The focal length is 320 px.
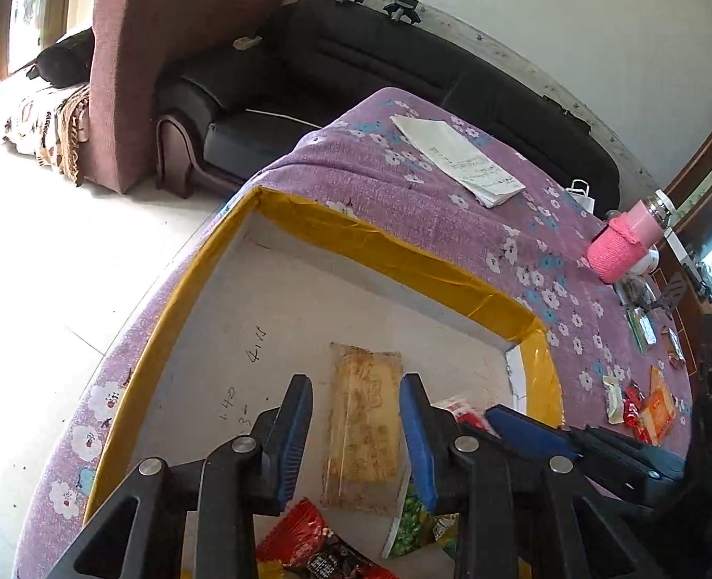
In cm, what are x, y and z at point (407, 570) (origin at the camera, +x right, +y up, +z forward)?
(2.6, -14.0, 11.3)

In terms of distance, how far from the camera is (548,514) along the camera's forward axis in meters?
0.049

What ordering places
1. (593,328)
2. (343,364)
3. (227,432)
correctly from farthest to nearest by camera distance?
(593,328), (343,364), (227,432)

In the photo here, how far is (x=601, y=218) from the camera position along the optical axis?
4.035ft

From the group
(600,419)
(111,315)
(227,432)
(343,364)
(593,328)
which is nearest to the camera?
(227,432)

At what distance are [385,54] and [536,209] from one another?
1.042m

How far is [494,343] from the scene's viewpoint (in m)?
0.222

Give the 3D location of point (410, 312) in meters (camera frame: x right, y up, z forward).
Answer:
(0.035, -0.014, 0.205)

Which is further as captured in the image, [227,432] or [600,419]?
[600,419]

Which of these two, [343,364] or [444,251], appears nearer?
[343,364]

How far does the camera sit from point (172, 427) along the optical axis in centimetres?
11.0

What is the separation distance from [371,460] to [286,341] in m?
0.074

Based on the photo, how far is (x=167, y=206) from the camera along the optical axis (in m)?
1.080

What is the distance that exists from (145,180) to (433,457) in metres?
1.467

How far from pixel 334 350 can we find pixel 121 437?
11.5 cm

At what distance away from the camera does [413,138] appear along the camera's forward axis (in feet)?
1.269

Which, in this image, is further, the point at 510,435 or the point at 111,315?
the point at 111,315

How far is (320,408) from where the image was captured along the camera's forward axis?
0.492 ft

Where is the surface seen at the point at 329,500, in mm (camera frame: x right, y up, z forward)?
(-12, -94, 121)

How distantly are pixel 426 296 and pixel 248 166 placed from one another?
915 mm

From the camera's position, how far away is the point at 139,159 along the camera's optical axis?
96.8 centimetres

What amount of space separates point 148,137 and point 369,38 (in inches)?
37.31

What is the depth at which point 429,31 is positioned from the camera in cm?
110.0
